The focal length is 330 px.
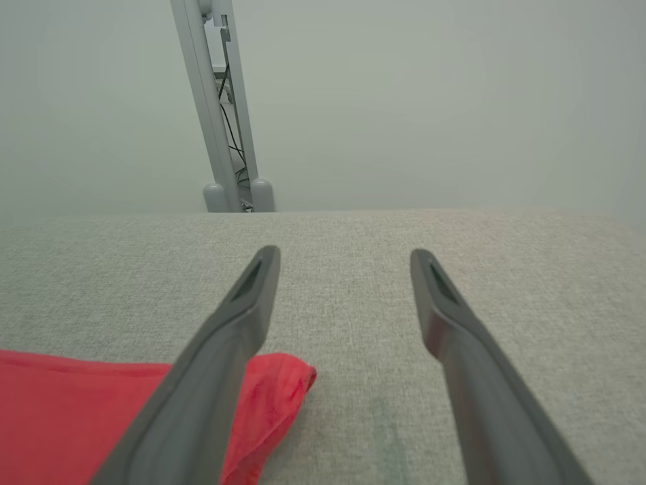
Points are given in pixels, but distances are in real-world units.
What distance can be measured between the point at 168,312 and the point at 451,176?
57.6cm

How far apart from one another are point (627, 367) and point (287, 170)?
0.57 m

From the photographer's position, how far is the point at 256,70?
21.63 inches

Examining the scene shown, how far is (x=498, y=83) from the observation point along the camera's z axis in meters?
0.54

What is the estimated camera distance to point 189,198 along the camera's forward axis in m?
0.66

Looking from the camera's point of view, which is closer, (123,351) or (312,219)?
(123,351)

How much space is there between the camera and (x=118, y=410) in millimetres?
140

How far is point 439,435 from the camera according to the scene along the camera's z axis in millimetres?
128

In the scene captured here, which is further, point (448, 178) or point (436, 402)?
point (448, 178)

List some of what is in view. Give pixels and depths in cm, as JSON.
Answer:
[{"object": "grey metal post", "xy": [213, 107], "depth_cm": 58.1}]

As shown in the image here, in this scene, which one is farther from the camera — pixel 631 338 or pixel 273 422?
pixel 631 338

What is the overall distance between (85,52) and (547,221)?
661 millimetres

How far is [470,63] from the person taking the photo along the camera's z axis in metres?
0.53

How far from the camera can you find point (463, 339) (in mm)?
71

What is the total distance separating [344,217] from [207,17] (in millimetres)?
423

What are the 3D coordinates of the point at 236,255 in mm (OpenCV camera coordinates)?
(-62, 9, 244)

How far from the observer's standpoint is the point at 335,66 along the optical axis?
54.0cm

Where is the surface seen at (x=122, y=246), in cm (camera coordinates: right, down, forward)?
(-15.2, 0.3, 26.3)
